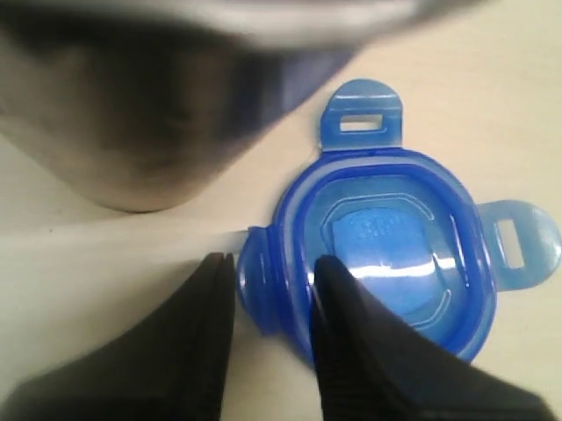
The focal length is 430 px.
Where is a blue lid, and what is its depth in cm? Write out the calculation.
Position in the image: (375, 205)
Endpoints: (293, 183), (485, 338)
Apparent size = sqrt((485 - 293)**2 + (338 - 183)**2) = 247 px
Real size ~ 9.1 cm
Distance from the camera = focal length * real size / apparent size = 430 * 9.1 / 247 = 15.8 cm
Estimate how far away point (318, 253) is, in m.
0.153
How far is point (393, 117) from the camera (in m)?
0.177
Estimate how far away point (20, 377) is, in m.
0.119
